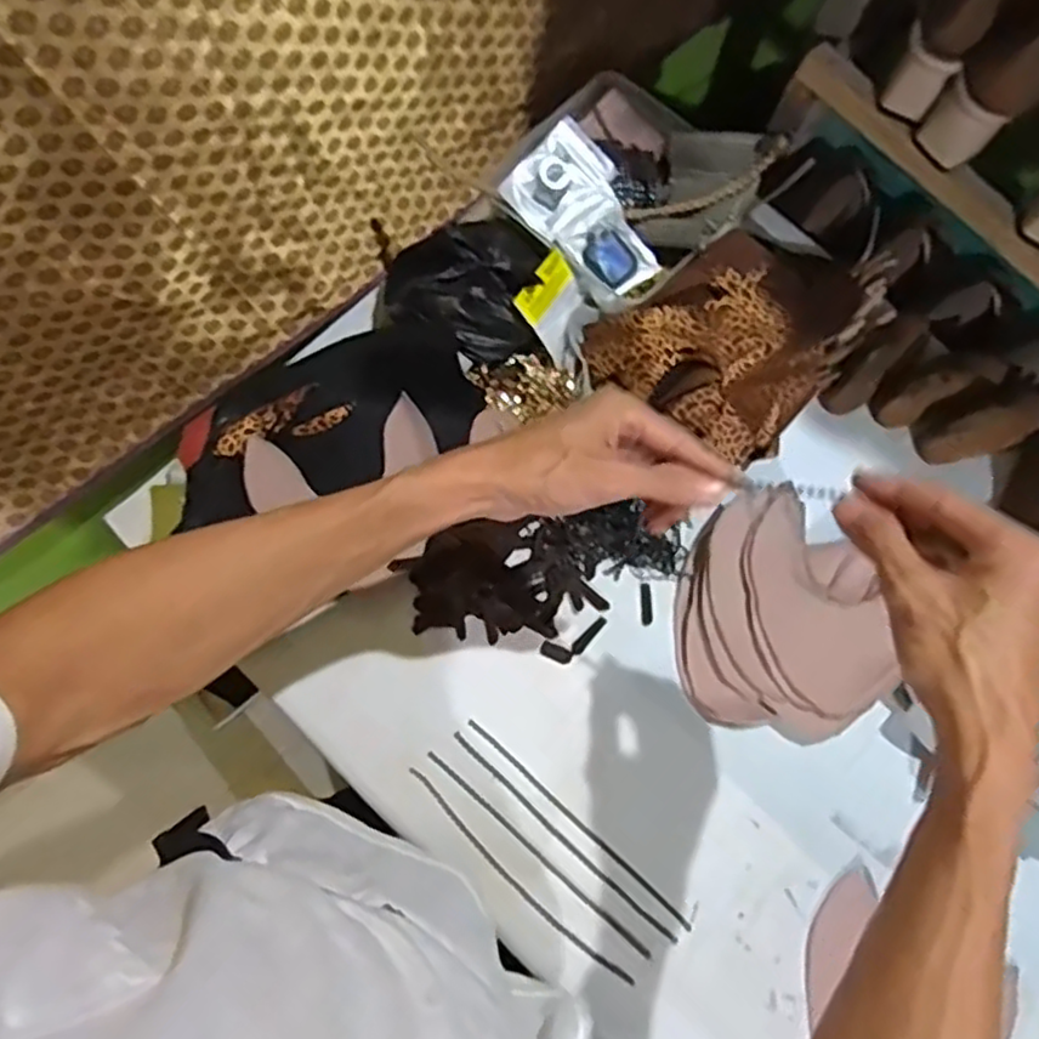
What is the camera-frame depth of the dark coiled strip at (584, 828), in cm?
65.4
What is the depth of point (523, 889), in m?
0.639
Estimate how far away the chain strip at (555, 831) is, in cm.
65.1
